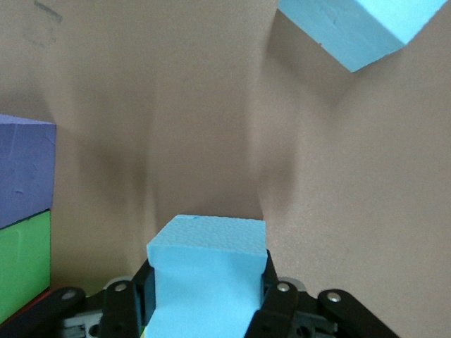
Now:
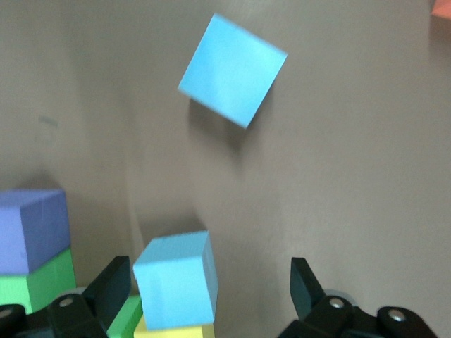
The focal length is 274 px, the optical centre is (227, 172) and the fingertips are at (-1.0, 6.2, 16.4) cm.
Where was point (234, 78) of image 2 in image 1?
out of view
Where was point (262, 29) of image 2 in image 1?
out of view
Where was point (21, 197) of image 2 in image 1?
out of view
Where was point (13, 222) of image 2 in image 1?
out of view
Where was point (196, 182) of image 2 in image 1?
[258, 143]
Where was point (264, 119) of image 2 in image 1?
[385, 64]
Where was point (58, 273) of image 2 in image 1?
[24, 246]
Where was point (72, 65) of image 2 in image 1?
out of view
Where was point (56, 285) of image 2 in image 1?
[18, 264]
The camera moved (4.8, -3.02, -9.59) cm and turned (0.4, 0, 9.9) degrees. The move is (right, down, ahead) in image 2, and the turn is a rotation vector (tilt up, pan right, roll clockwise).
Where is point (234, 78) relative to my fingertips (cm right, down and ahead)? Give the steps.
Same point in image 1: out of view, so can't triangulate
Depth ≈ 20.0 cm
Right of the camera = (x − centre x) × depth / focal length = (234 − 227) × 20.0 / 274 = 0.5 cm
Down from the camera = (y − centre y) × depth / focal length = (78 − 172) × 20.0 / 274 = -6.9 cm
Offset = (right, down, depth) − fingertips = (0.5, -6.9, 20.0) − (-1.0, 6.2, 16.4) = (1.5, -13.1, 3.6) cm
Between the fingers? no
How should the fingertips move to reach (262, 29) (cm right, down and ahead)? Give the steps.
Same point in image 1: out of view, so can't triangulate
Depth ≈ 25.0 cm
Right of the camera ≈ 3.2 cm
Down from the camera ≈ -13.2 cm
Offset = (right, down, depth) − fingertips = (3.2, -13.2, 25.0) − (-1.0, 6.2, 16.4) = (4.2, -19.4, 8.6) cm
Between the fingers? no
